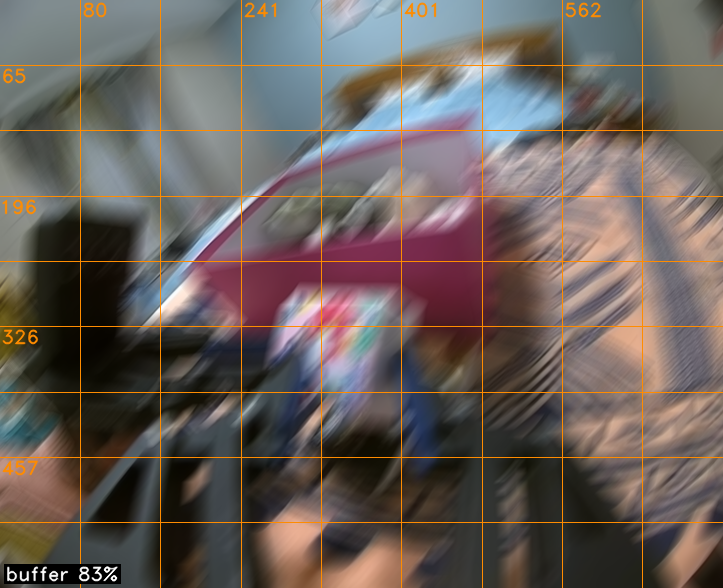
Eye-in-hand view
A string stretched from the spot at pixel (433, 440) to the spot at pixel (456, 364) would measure 11.2 centimeters.
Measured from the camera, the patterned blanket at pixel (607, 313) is 16.6 centimeters away.
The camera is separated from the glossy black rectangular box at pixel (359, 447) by 16.5 centimeters.
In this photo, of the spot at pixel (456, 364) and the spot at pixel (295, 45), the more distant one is the spot at pixel (295, 45).
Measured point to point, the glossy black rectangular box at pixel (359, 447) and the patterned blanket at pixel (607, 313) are 19.8 centimeters apart.
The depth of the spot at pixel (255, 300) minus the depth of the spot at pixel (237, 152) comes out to -200.1 centimeters.
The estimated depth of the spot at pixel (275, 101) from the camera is 226.6 centimeters.
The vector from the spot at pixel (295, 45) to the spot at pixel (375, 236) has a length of 265.6 centimeters.
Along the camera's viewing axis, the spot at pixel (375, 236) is 16.6 centimeters out.
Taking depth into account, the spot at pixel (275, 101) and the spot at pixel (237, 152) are 60.9 centimeters apart.
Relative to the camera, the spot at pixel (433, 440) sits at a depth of 7.1 centimeters.
